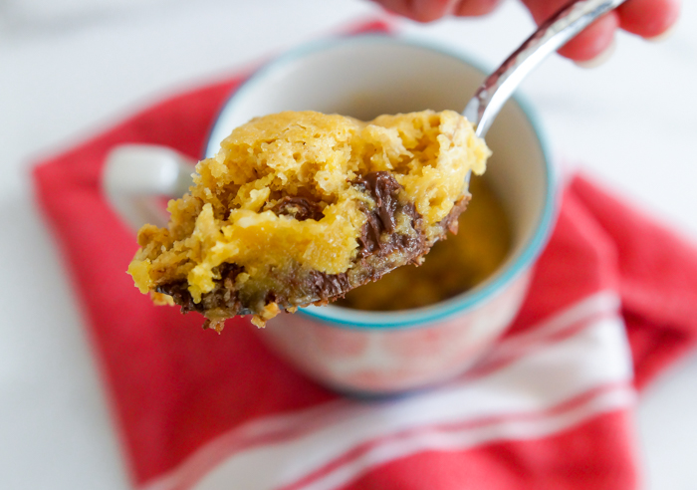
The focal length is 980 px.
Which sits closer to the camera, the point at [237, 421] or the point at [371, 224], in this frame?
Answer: The point at [371, 224] is the nearer one.
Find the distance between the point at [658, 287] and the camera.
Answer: 10.7 inches, roughly.
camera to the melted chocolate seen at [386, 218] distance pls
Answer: Maybe 7.2 inches.
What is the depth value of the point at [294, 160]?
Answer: It's about 7.2 inches away.
